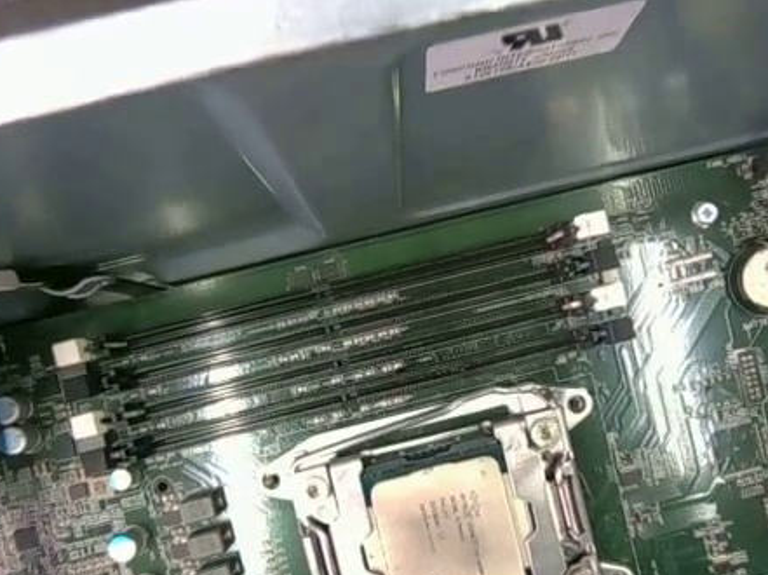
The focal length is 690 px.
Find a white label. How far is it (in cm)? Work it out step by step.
Pixel: (544, 42)
Edges: (426, 69), (630, 23)
Size in the image = sqrt((630 - 426)^2 + (69 - 23)^2) = 209 px
True size ≈ 3.0 cm
Depth = focal length * true size / size in the image = 690 * 3.0 / 209 = 9.9 cm
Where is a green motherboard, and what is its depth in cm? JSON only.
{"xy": [734, 459], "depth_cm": 21.4}
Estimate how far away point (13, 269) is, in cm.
16.5
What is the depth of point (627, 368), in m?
0.212
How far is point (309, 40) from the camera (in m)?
0.084
